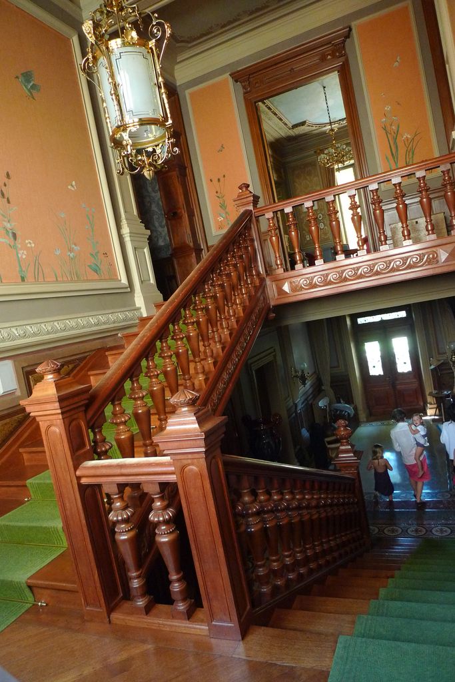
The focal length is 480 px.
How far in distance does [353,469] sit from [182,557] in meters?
2.33

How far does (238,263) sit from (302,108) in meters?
7.89

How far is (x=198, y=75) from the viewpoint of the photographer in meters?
6.70

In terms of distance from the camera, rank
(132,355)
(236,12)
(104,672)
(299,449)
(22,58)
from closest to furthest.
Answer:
(104,672)
(132,355)
(22,58)
(236,12)
(299,449)

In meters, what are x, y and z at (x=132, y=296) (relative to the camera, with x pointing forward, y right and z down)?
(5.25, -1.04, -0.49)

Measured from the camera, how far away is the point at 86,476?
182 cm

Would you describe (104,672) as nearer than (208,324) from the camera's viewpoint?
Yes

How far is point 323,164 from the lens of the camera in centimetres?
984

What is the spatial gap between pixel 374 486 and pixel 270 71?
6.51 metres

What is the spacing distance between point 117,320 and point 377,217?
2.64 metres

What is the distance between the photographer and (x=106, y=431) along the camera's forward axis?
3.44 metres

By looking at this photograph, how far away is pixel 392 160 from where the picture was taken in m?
5.84

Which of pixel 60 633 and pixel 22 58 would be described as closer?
pixel 60 633

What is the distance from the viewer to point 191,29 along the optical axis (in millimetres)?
6250

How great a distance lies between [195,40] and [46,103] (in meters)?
3.04

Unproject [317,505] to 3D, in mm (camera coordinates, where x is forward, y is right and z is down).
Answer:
(2805, 530, 972)

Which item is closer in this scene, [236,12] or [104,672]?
[104,672]

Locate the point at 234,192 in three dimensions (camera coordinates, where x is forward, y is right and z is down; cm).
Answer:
(659, 10, -205)

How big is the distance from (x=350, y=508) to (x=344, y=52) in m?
5.47

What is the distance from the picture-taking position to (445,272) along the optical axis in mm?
4035

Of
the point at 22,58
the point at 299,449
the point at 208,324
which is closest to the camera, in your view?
the point at 208,324

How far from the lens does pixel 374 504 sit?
7109 millimetres

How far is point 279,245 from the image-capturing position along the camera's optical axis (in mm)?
4090
